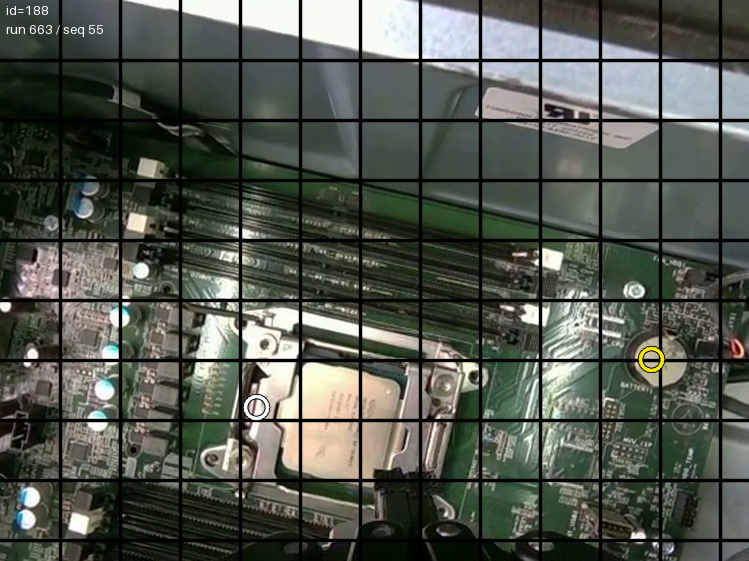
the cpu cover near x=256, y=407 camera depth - 8.0 inches
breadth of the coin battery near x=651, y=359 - 0.9 inches
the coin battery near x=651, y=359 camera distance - 7.9 inches
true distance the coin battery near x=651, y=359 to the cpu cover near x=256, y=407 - 6.0 inches
